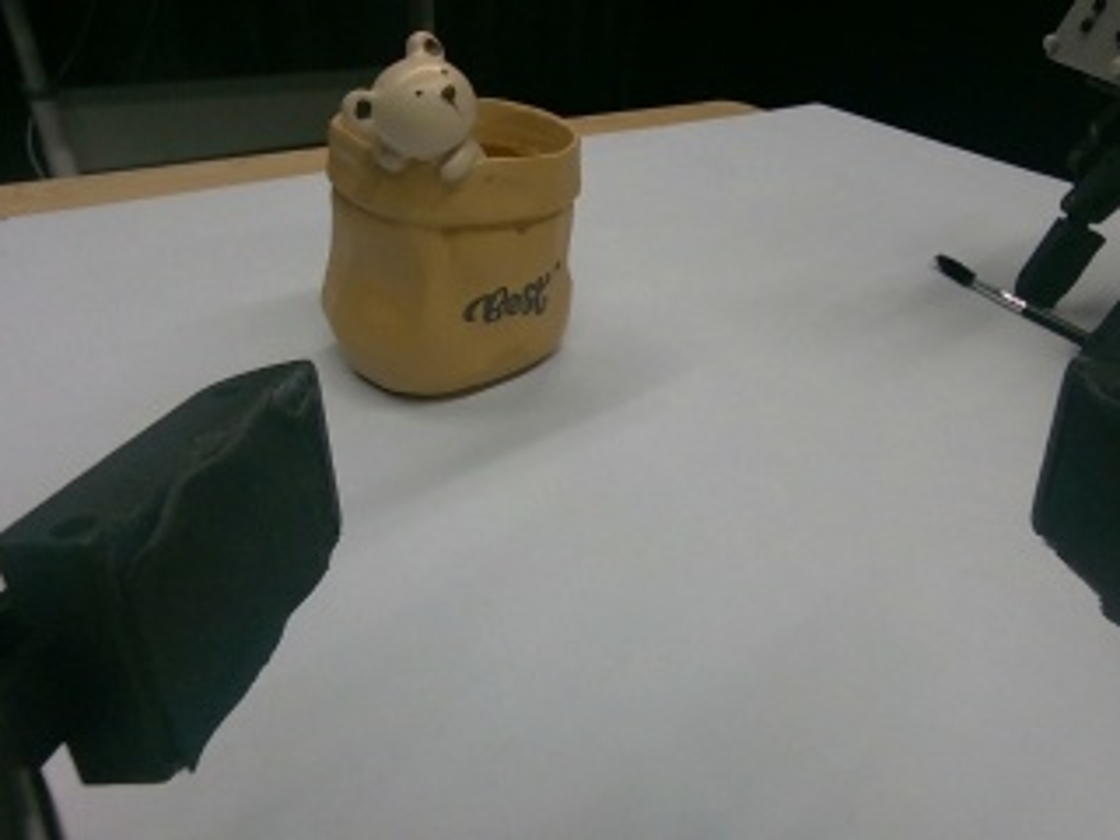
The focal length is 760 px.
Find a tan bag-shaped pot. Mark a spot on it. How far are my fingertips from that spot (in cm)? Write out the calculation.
Where the fingertips would meet: pixel (666, 387), depth ≈ 10.8 cm
Tan bag-shaped pot: pixel (449, 271), depth ≈ 22.5 cm
Ahead = object depth − fingertip depth = 22.5 − 10.8 = 11.7 cm
Right of the fingertips ≈ -5.9 cm
Down from the fingertips ≈ -3.9 cm
Distance = √(ahead² + right² + down²) = √(11.7² + (-5.9)² + (-3.9)²) = 13.7 cm
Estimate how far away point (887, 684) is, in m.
0.178
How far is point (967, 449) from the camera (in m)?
0.262
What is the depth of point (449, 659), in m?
0.170
